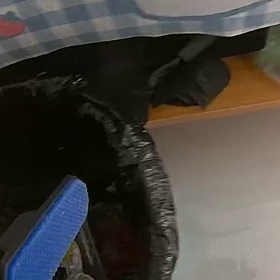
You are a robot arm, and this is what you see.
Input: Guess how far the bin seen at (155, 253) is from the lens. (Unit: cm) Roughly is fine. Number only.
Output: 21
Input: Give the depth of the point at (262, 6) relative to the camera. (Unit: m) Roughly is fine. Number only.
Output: 0.19
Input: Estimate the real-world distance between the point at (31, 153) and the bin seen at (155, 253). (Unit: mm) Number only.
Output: 222
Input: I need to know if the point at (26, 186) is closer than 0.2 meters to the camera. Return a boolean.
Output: false
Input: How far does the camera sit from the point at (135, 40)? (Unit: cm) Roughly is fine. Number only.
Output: 31
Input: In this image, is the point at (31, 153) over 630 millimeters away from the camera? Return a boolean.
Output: false
